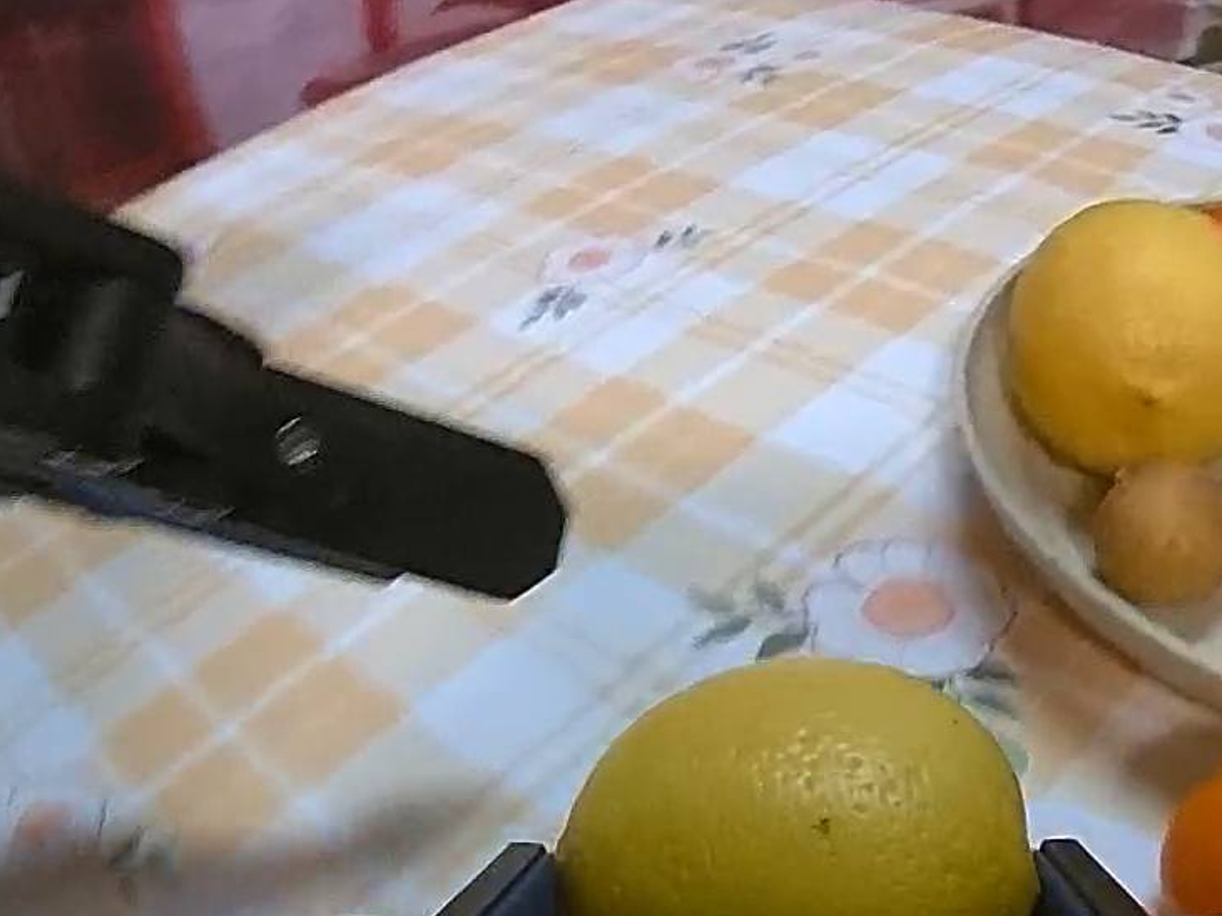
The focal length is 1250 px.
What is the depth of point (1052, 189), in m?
0.376
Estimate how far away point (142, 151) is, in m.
0.638
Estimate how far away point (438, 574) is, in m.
0.139
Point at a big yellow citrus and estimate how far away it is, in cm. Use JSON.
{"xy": [803, 865], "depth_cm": 12.0}
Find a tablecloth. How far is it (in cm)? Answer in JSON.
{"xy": [519, 246], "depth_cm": 37.3}
